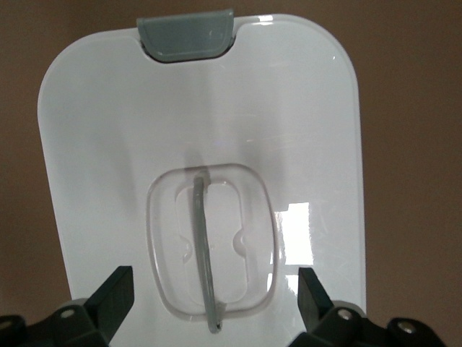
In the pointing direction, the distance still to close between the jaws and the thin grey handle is 0.063 m.
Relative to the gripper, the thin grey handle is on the left.
